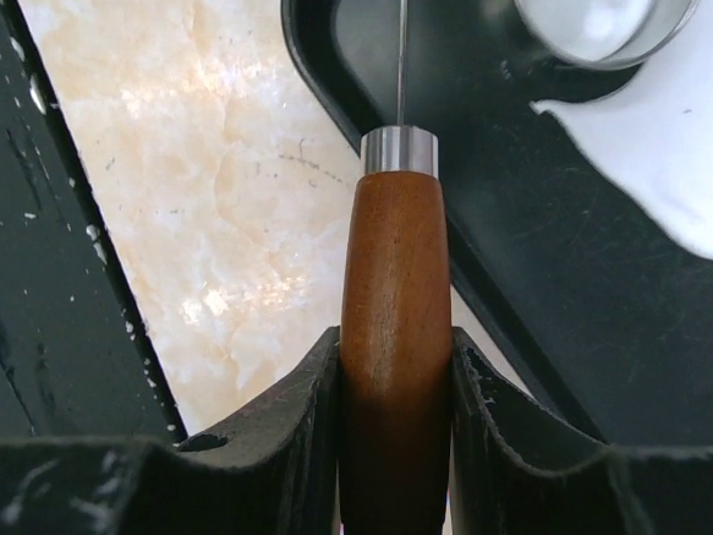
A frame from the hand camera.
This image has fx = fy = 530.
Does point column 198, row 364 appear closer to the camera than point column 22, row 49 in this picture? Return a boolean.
false

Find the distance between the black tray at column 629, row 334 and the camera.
24.6 centimeters

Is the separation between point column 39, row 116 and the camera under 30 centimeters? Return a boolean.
true

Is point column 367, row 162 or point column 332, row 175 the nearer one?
point column 367, row 162

